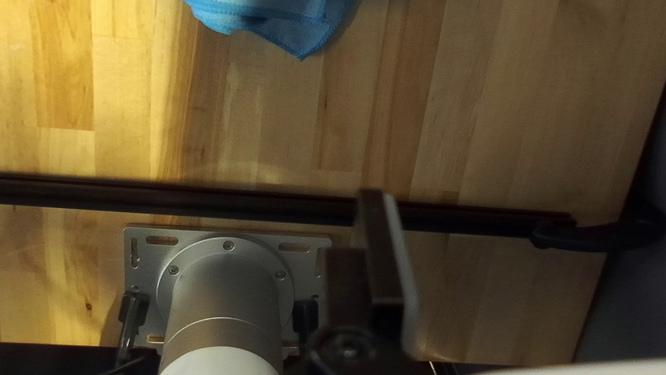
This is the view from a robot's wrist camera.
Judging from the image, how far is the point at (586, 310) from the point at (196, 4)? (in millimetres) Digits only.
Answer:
469
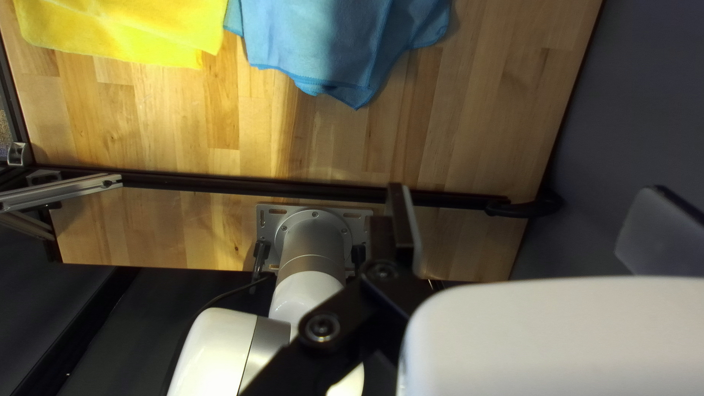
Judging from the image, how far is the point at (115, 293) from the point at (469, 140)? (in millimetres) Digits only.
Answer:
904
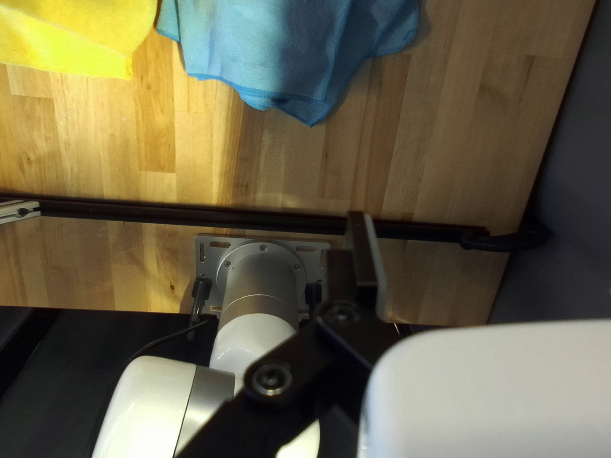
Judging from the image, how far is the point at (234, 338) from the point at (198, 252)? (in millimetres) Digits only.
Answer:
199
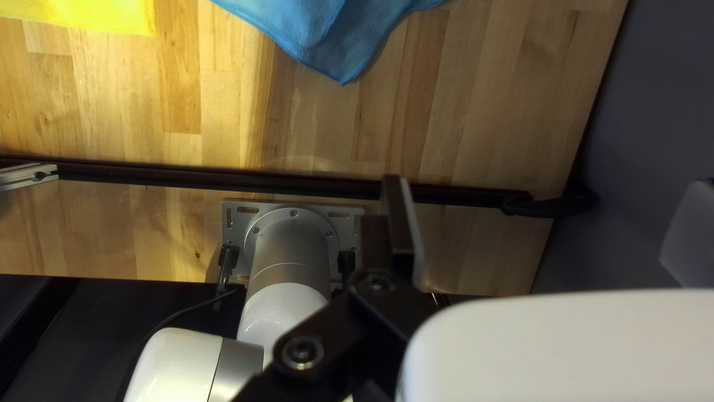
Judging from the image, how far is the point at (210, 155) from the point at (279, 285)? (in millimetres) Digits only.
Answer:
206
